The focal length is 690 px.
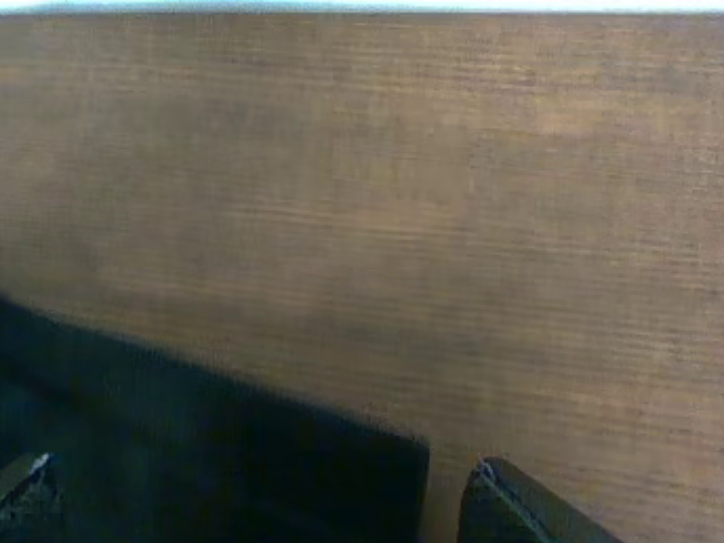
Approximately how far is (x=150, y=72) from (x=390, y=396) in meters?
0.105

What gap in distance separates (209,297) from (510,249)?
6.2 centimetres

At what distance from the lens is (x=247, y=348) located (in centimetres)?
13.7

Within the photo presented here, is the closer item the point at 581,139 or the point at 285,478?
the point at 285,478

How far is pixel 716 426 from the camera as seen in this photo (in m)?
0.123

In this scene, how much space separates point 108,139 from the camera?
0.164 m

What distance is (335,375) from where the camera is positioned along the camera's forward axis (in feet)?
0.437

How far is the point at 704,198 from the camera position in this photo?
0.139m

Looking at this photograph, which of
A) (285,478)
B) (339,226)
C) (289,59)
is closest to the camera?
(285,478)

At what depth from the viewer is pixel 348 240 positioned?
5.69 inches

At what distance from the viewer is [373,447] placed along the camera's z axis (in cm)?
12.4

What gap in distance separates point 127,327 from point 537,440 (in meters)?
0.084

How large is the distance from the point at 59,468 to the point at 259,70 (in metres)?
0.103

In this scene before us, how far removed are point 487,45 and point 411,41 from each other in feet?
0.057

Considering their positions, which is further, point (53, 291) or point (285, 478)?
point (53, 291)

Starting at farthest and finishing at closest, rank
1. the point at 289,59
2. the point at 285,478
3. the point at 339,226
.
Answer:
the point at 289,59 → the point at 339,226 → the point at 285,478

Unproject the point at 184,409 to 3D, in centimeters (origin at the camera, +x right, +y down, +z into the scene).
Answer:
(-3.4, 2.6, 12.9)

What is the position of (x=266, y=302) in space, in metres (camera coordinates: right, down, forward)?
(-0.020, 0.006, 0.141)

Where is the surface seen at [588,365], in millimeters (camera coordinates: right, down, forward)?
(39, 16, 129)

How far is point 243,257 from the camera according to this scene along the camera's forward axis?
14.6cm

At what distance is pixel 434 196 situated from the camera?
5.77 inches

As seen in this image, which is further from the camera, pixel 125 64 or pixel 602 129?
pixel 125 64

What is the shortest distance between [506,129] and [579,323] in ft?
0.148
